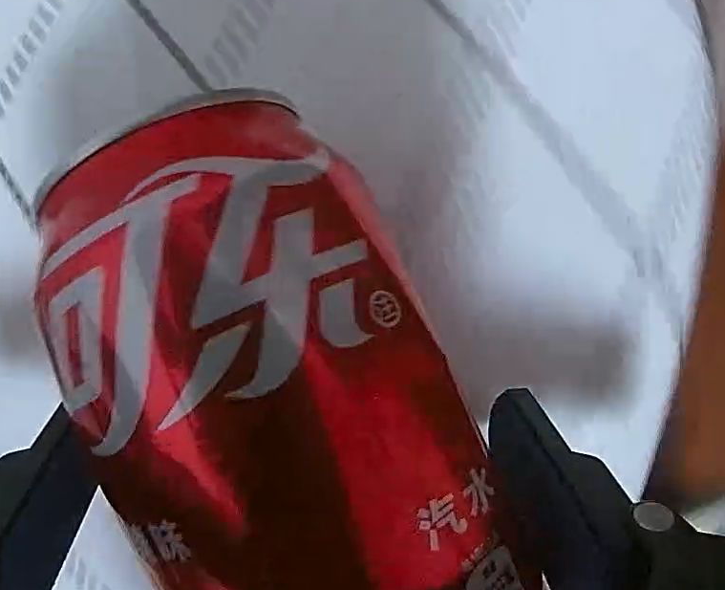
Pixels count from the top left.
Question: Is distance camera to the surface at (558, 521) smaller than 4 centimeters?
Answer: no

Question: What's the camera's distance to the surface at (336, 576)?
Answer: about 7.2 centimeters

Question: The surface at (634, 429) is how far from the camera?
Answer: about 13.5 centimeters

